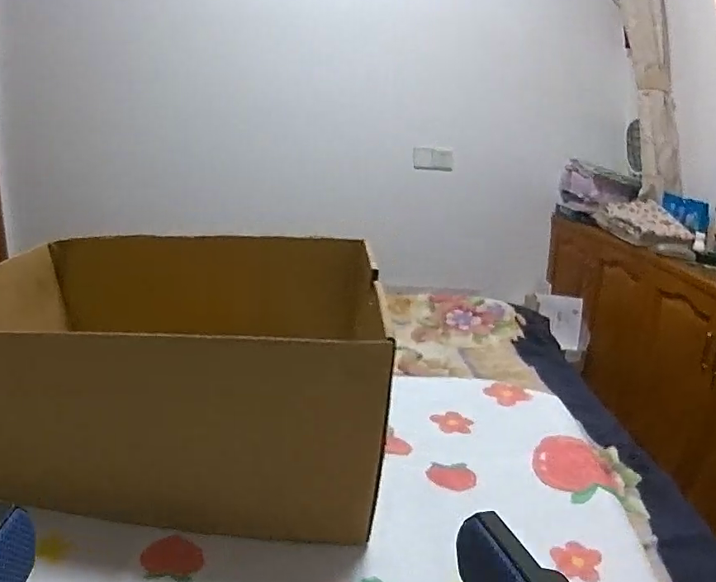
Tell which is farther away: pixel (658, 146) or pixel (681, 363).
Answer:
pixel (658, 146)
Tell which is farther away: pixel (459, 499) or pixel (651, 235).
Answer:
pixel (651, 235)
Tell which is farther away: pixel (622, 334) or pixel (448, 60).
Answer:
pixel (448, 60)
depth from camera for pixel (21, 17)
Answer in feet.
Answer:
5.6 ft
